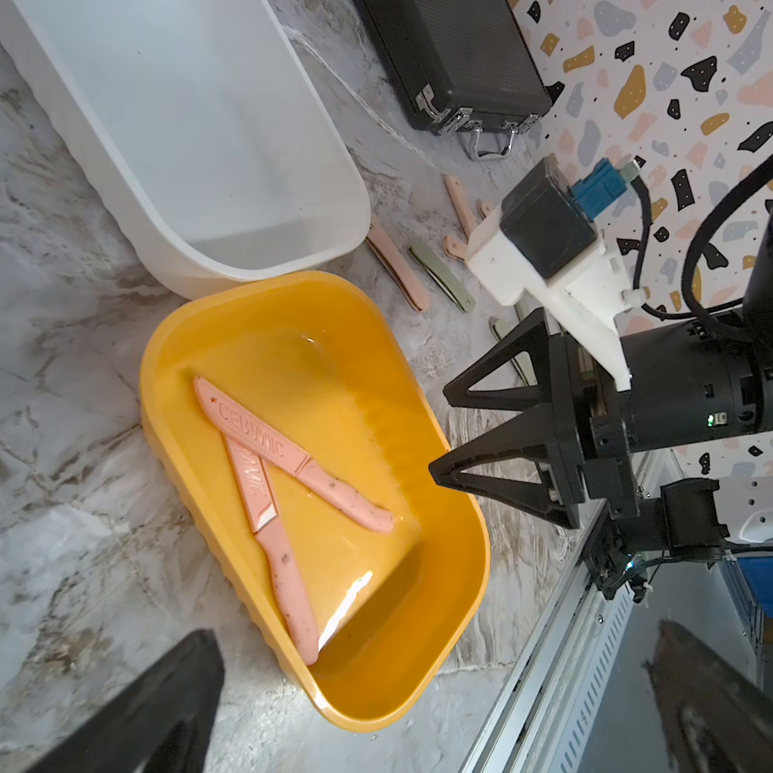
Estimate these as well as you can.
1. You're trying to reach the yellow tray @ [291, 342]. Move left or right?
left
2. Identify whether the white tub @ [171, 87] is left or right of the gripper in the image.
left
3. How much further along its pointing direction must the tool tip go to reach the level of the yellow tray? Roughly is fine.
244 mm
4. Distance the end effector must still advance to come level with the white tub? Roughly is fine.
306 mm
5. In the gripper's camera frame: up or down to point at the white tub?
up
